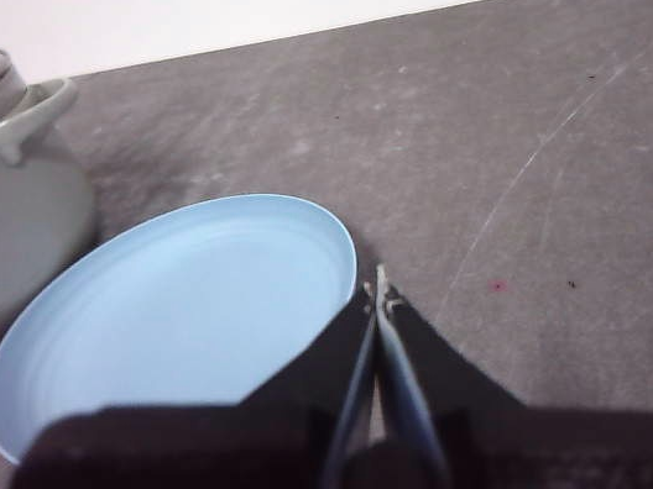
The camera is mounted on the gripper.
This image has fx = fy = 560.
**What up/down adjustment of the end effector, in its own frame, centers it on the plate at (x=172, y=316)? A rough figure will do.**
down: 11 cm

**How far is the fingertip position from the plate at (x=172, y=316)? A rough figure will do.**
approximately 23 cm

